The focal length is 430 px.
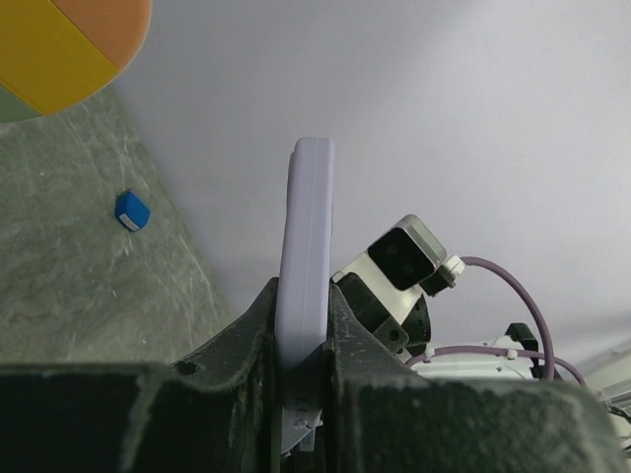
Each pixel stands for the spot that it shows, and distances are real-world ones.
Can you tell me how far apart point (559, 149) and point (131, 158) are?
2.354ft

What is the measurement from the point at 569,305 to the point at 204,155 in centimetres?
74.0

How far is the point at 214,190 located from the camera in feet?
2.587

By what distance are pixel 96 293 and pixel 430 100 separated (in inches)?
23.00

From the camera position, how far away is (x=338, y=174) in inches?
29.97

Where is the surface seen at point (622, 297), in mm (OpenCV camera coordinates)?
(585, 116, 789)

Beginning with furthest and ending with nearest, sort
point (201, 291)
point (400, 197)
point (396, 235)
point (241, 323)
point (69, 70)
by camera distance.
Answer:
1. point (400, 197)
2. point (201, 291)
3. point (69, 70)
4. point (396, 235)
5. point (241, 323)

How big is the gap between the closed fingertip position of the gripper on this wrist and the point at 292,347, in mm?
50

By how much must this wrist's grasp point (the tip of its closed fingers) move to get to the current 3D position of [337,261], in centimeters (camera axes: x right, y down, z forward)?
(4.5, 2.9, 64.5)

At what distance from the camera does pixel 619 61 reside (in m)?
0.695

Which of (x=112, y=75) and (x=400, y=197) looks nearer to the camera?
(x=112, y=75)

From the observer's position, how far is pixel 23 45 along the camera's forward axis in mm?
321

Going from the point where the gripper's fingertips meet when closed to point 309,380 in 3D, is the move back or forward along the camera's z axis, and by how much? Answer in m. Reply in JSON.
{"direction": "back", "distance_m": 0.048}

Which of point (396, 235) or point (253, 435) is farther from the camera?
point (396, 235)

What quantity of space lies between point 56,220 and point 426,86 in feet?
1.913

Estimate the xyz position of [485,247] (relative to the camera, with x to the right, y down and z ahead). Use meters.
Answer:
(0.312, 0.021, 0.772)

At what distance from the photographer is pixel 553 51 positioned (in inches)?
27.32

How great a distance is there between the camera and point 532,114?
71.7 centimetres

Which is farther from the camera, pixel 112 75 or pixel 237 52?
pixel 237 52

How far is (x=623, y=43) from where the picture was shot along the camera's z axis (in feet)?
2.259

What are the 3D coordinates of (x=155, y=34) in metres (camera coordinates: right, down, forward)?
(-0.279, -0.352, 0.746)

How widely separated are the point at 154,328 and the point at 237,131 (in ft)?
1.254

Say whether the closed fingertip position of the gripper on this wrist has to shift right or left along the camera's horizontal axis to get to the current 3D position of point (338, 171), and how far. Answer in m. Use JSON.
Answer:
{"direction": "right", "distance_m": 0.045}

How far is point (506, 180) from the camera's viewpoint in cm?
74.3

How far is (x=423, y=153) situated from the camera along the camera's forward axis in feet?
2.432

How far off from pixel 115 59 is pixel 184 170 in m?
0.445

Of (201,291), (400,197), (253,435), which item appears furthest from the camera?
(400,197)
